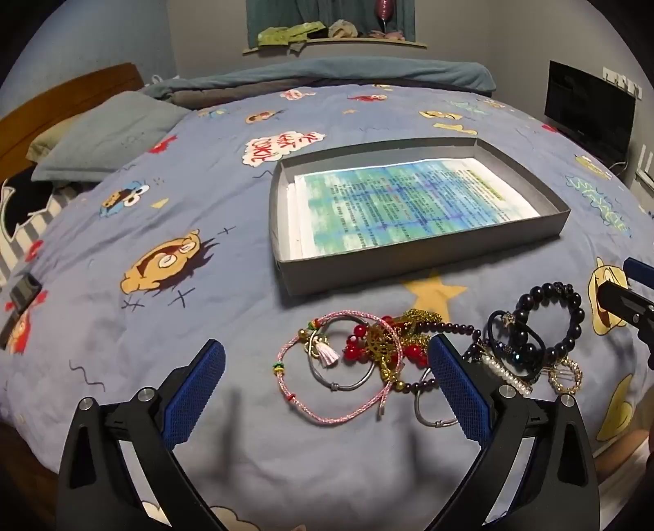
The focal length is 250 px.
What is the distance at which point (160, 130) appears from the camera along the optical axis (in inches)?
25.12

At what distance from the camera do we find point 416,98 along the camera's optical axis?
0.670m

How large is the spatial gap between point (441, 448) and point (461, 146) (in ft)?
1.200

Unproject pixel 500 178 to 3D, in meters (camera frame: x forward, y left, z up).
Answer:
(0.266, -0.235, 0.124)

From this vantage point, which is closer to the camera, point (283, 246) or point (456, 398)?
point (456, 398)

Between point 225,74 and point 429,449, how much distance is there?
142.7 centimetres

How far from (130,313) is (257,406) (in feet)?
0.476

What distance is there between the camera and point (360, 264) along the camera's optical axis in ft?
0.559

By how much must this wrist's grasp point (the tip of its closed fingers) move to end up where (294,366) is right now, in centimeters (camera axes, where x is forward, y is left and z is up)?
(2.1, 2.0, -2.6)

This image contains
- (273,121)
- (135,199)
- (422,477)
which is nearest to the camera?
(422,477)

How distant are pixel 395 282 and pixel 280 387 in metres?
0.109

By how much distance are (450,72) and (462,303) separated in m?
1.297

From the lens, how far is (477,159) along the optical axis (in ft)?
0.994

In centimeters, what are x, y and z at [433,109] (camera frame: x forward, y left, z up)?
(56.0, -30.3, 45.7)

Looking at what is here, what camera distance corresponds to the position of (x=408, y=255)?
17.1cm

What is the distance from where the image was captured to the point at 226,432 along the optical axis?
123mm

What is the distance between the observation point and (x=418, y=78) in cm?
87.3

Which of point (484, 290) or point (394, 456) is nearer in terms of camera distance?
point (394, 456)

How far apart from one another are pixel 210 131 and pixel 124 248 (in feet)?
1.525

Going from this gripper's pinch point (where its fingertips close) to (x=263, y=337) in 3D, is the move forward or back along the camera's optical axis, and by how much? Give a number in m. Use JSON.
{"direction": "forward", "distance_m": 0.033}

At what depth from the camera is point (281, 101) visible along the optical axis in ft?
2.347

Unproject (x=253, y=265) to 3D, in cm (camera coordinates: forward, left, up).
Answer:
(20.9, 6.3, 0.4)

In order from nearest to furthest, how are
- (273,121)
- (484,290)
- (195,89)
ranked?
(484,290) < (273,121) < (195,89)

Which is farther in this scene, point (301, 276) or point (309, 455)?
point (301, 276)

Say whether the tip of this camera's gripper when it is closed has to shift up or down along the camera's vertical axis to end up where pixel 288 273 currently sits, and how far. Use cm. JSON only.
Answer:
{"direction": "up", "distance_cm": 3.3}

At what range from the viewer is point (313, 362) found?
15.3cm

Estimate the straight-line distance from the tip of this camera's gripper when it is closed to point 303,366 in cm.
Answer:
3.7
